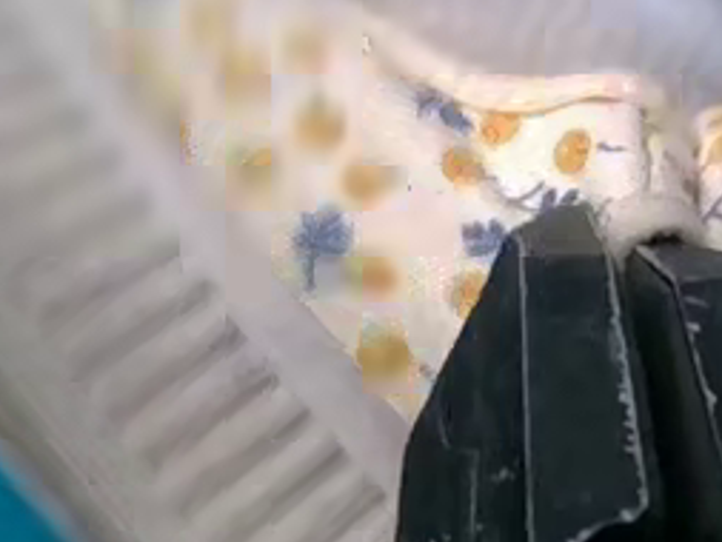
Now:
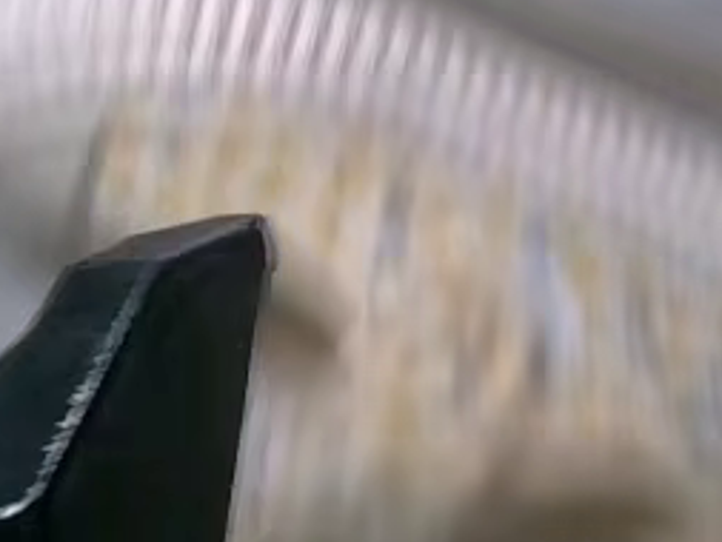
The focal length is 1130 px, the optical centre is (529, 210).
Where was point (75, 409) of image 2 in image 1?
on the gripper
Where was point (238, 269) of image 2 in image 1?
on the gripper
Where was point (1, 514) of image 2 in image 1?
on the gripper
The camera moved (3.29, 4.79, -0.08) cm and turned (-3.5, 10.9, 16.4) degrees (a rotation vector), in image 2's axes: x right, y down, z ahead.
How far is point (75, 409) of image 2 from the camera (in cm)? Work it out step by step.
In image 1: it moves with the camera, so can't triangulate
Depth ≈ 6.2 cm
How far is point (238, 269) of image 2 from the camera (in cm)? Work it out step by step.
In image 1: it moves with the camera, so can't triangulate
Depth ≈ 9.2 cm
